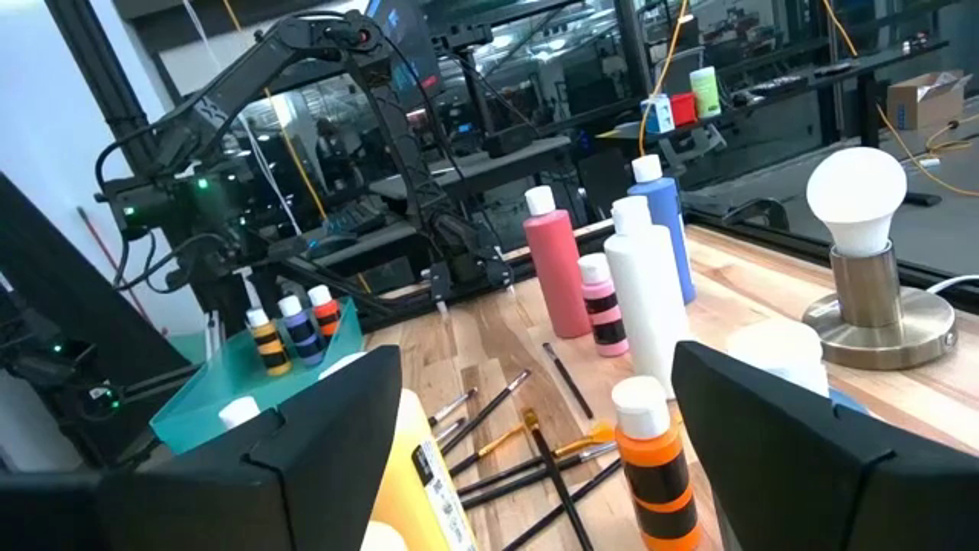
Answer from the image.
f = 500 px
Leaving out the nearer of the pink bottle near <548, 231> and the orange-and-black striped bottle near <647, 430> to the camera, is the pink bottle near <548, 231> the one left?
yes

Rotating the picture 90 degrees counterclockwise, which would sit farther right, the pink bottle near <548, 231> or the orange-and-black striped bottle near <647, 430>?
the orange-and-black striped bottle

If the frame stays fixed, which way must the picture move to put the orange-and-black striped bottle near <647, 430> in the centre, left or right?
left

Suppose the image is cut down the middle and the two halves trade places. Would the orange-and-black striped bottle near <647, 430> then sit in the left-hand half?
yes

